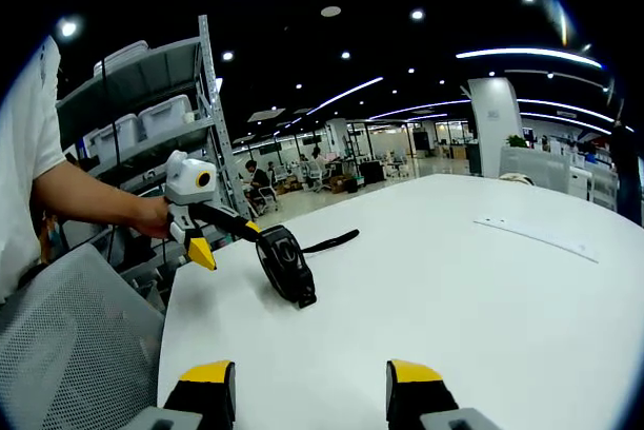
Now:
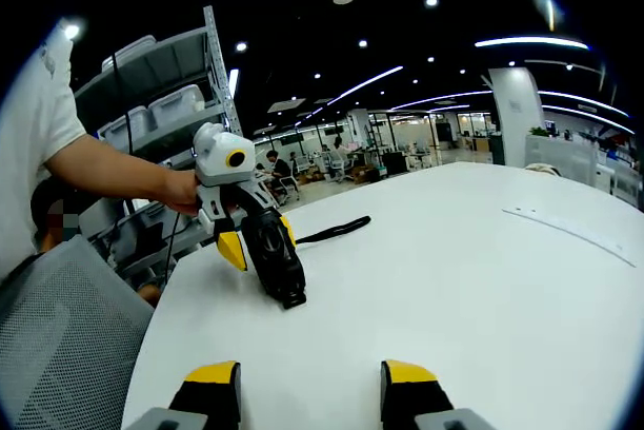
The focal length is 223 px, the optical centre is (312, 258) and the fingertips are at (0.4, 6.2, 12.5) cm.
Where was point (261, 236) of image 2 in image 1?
[280, 249]
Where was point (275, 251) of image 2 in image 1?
[291, 261]
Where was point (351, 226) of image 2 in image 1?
[343, 238]
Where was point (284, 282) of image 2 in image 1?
[298, 287]
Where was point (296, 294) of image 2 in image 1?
[309, 295]
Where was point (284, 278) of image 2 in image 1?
[298, 284]
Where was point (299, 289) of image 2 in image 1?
[310, 292]
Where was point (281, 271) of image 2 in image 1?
[295, 278]
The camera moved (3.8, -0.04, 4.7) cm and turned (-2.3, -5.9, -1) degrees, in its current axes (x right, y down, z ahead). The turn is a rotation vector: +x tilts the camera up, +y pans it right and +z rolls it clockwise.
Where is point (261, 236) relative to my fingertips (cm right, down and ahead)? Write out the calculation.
Match in image 1: (280, 249)
Lens distortion: small
Corrected for the turn = (280, 249) rotated by (2.3, 5.9, 1) degrees = (303, 240)
Parallax in x = 303 − 261 = 42 px
Pixels from centre = 303 − 312 = -9 px
Depth = (focal length × move right − pixels from centre × move ahead) / parallax = (223 × 3.8 − (-9) × 4.7) / 42 = (847.4 − (-42.3)) / 42 = 889.7 / 42 = 21.2 cm
Right of the camera = (x − centre x) × depth / focal length = (261 − 312) × 21.2 / 223 = -4.8 cm
Down from the camera = (y − centre y) × depth / focal length = (236 − 258) × 21.2 / 223 = -2.1 cm
Offset = (right, down, depth) − fingertips = (-4.8, -2.1, 21.2) − (0.4, 6.2, 12.5) = (-5.2, -8.3, 8.7) cm
Would the fingertips close on that exact spot? no
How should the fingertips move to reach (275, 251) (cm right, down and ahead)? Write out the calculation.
Match in image 1: (291, 261)
Lens distortion: small
Corrected for the turn = (291, 261) rotated by (2.3, 5.9, 1) degrees = (314, 252)
Parallax in x = 314 − 275 = 39 px
Pixels from centre = 314 − 312 = 2 px
Depth = (focal length × move right − pixels from centre × move ahead) / parallax = (223 × 3.8 − 2 × 4.7) / 39 = (847.4 − 9.4) / 39 = 838 / 39 = 21.5 cm
Right of the camera = (x − centre x) × depth / focal length = (275 − 312) × 21.5 / 223 = -3.6 cm
Down from the camera = (y − centre y) × depth / focal length = (251 − 258) × 21.5 / 223 = -0.7 cm
Offset = (right, down, depth) − fingertips = (-3.6, -0.7, 21.5) − (0.4, 6.2, 12.5) = (-4.0, -6.9, 9.0) cm
Would the fingertips close on that exact spot? no
